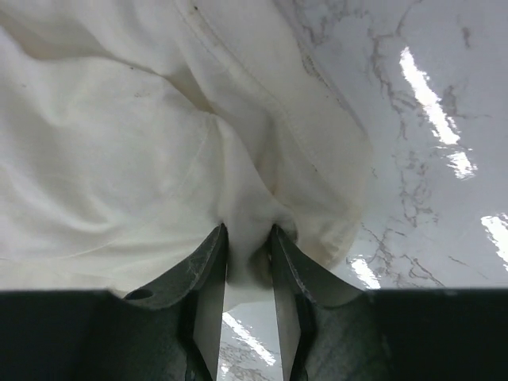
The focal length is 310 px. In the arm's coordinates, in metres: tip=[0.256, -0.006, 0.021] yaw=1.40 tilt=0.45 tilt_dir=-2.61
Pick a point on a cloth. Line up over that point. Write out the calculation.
Cloth: at (161, 121)
Spot straight below the gripper: (248, 234)
Error right in the picture ≈ -0.042 m
Error up in the picture ≈ 0.051 m
Picture right, in the arm's axes = (cos(yaw), sin(yaw)) = (cos(1.40), sin(1.40)) = (0.170, 0.985)
Picture up, in the arm's axes = (-sin(yaw), cos(yaw)) = (-0.985, 0.170)
Move = error right × picture right + error up × picture up = -0.042 × (0.170, 0.985) + 0.051 × (-0.985, 0.170) = (-0.057, -0.033) m
New position = tip + move = (0.256, -0.006) + (-0.057, -0.033) = (0.199, -0.039) m
Length of the move = √((-0.057)² + (-0.033)²) = 0.066 m
Lined up already (within 0.02 m)? 0.066 ≥ 0.02, so no
